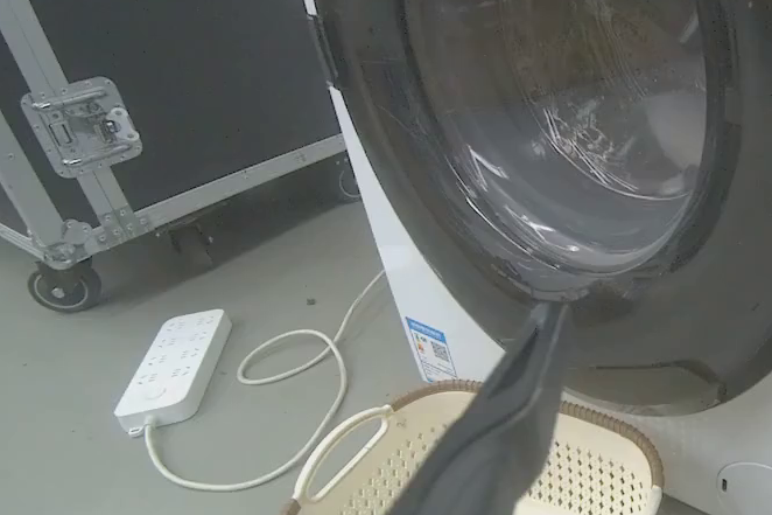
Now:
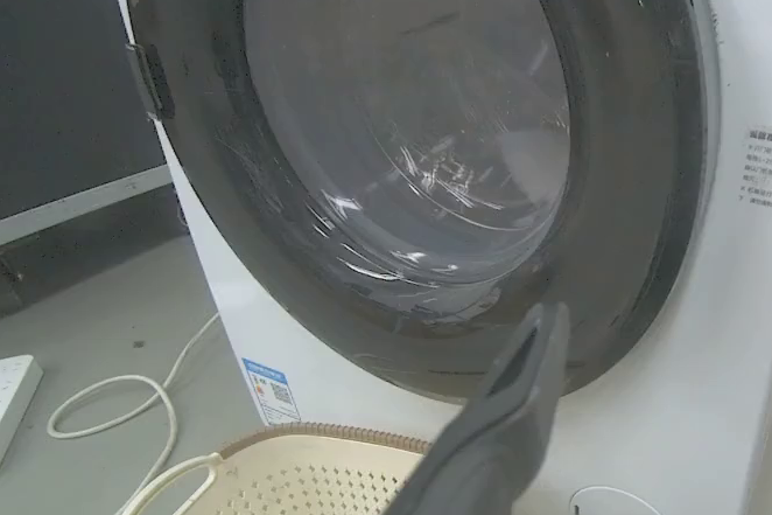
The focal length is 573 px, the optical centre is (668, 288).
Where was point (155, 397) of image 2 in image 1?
[327, 350]
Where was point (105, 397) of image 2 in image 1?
[286, 349]
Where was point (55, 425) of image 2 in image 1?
[243, 372]
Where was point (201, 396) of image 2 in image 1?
[367, 350]
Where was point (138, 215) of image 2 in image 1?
[306, 184]
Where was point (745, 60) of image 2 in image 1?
out of view
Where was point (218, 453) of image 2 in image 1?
[390, 405]
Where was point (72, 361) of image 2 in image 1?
[256, 315]
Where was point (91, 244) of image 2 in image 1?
[269, 211]
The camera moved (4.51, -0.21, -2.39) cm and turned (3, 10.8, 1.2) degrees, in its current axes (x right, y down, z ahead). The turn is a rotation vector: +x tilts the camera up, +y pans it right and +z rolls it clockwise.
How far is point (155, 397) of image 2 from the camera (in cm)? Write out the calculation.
Same point in image 1: (327, 350)
Lens distortion: too large to triangulate
Depth ~ 79.3 cm
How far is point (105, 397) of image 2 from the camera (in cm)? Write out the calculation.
Same point in image 1: (286, 349)
Lens distortion: too large to triangulate
Depth ~ 78.9 cm
